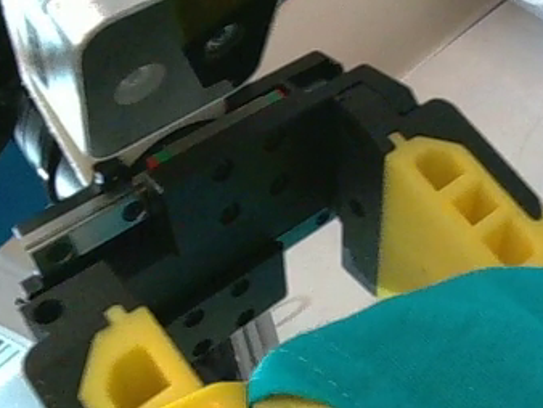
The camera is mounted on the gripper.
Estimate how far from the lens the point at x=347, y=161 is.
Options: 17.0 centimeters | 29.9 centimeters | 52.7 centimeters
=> 17.0 centimeters
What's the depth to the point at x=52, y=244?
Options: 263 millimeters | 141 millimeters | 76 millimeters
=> 141 millimeters
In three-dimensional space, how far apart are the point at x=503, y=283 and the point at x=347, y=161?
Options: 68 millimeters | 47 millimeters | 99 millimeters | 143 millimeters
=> 68 millimeters
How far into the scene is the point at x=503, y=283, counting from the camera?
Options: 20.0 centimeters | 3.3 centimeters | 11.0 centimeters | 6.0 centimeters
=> 11.0 centimeters
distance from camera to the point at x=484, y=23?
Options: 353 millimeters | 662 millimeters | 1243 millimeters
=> 662 millimeters
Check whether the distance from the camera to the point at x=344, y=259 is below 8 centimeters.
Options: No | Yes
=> No
